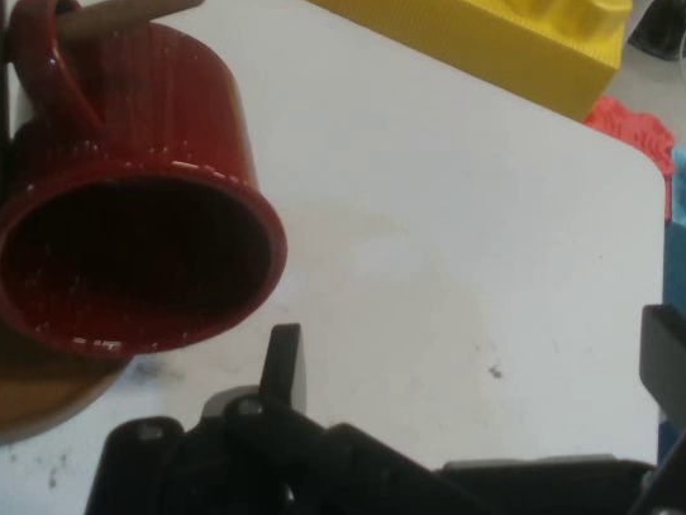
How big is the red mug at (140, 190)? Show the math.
Physical size ≈ 12.7 cm
Edges: (120, 356), (162, 25)
Size in pixels = √((162 − 120)² + (356 − 25)²) = 334 px
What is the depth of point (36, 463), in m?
0.294
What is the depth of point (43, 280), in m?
0.287
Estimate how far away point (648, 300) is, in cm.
44.6
